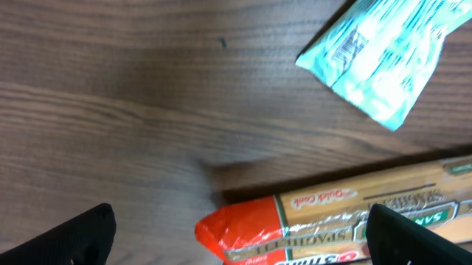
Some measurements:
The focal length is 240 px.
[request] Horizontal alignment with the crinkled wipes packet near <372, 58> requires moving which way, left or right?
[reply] right
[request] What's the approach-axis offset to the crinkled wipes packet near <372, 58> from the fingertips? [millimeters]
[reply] 91
